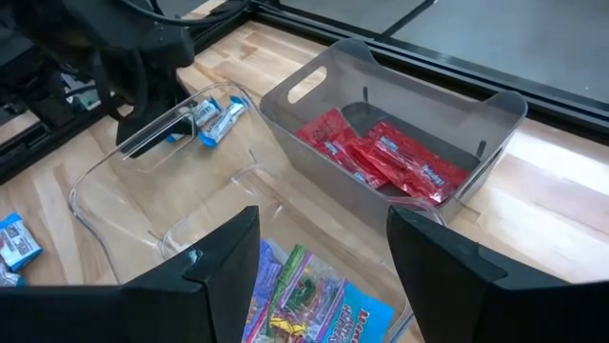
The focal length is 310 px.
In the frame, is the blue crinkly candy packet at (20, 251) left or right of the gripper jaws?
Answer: left
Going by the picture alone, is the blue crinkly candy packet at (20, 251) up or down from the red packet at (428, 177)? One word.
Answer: down
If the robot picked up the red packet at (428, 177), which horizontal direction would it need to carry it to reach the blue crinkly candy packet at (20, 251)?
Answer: left
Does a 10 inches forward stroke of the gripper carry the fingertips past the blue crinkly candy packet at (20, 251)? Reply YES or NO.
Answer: YES
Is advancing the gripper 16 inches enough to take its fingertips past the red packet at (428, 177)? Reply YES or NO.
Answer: YES
